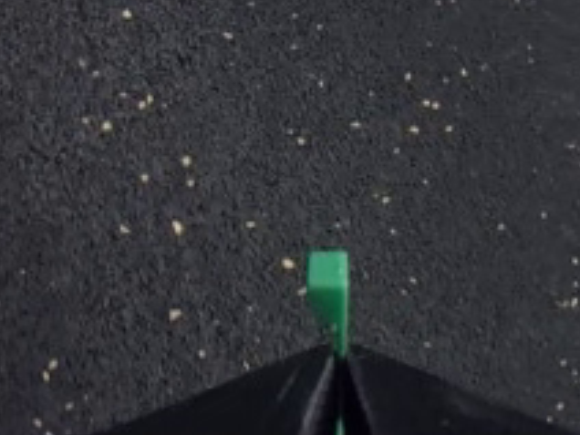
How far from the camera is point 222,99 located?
1.019 ft

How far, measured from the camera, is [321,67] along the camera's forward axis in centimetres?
33.4

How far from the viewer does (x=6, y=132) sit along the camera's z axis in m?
0.268

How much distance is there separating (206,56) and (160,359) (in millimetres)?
152

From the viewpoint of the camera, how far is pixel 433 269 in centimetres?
34.7

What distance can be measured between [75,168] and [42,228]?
0.105ft

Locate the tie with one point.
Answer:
(332, 291)

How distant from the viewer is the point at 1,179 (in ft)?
0.872

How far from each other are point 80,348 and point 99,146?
95 mm

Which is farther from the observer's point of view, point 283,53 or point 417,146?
point 417,146

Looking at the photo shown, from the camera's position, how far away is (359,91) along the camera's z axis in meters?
0.341

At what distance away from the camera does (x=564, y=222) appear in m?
0.391

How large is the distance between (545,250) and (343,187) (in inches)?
5.97

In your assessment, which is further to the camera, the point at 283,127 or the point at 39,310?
the point at 283,127

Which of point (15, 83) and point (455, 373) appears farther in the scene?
point (455, 373)

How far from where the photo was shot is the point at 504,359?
0.359m

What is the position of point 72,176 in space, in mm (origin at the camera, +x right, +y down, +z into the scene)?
(-102, -18, 279)

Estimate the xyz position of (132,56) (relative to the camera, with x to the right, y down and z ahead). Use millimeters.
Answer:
(-79, -79, 295)
